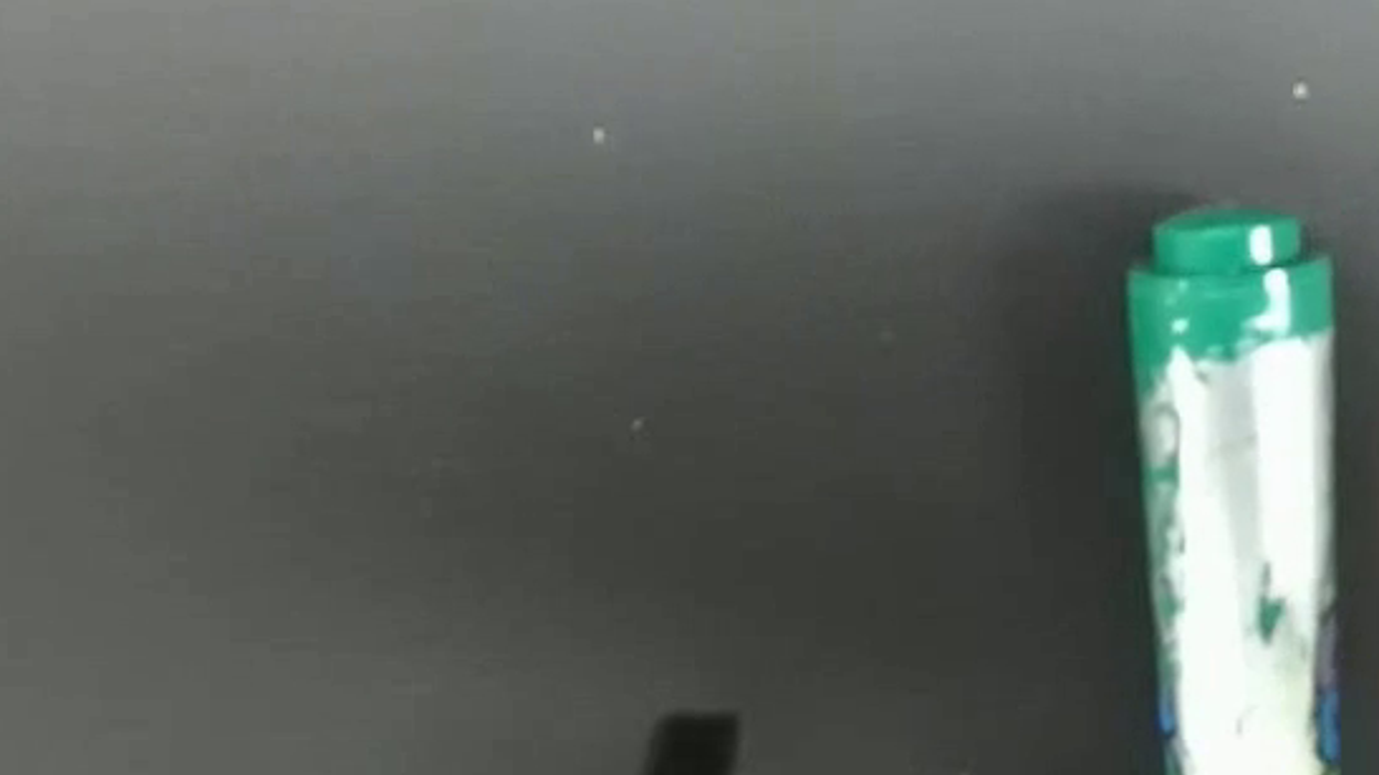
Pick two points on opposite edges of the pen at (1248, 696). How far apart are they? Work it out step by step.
Actual span ≈ 1.8 cm
Edge pixels: (1159, 698), (1336, 695)
Apparent span = √((1336 − 1159)² + (698 − 695)²) = 177 px
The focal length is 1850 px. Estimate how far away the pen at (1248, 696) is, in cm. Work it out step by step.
Depth = focal length × actual span / apparent span = 1850 × 1.8 / 177 = 18.8 cm
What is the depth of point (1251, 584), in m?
0.182
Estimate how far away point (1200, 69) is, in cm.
18.6
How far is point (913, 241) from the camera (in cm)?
19.1
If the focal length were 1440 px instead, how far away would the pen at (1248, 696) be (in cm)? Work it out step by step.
Depth = focal length × actual span / apparent span = 1440 × 1.8 / 177 = 14.6 cm
